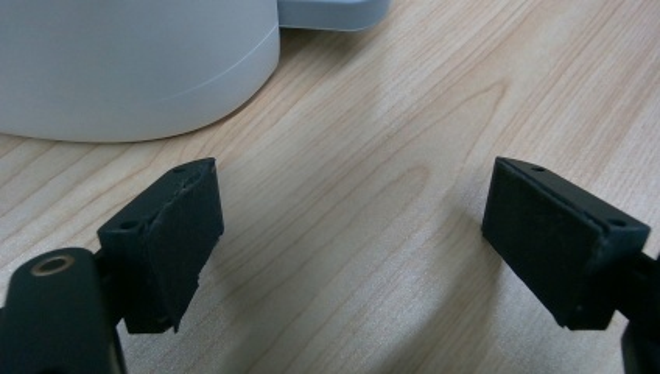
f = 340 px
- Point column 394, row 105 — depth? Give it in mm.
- 121mm.
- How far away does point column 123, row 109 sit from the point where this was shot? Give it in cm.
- 9.6cm.
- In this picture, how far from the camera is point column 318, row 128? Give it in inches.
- 4.6in.
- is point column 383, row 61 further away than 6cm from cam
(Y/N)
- Y.
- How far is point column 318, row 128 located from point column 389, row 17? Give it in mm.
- 62mm.
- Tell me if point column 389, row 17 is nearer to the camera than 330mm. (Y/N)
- Y.
